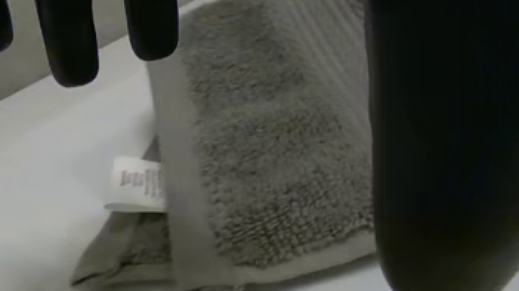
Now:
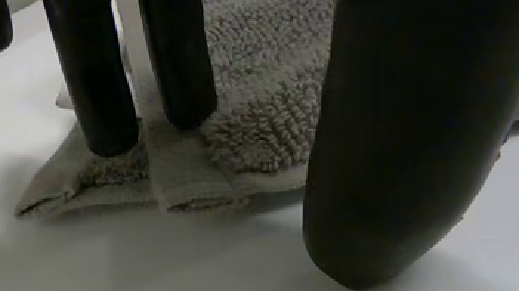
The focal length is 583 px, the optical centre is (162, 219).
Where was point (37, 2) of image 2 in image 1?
hidden
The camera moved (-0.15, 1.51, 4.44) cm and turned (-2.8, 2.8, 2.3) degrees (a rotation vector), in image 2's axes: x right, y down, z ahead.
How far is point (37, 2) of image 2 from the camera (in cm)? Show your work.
Match in image 1: hidden, so can't triangulate
Depth ≈ 56.0 cm
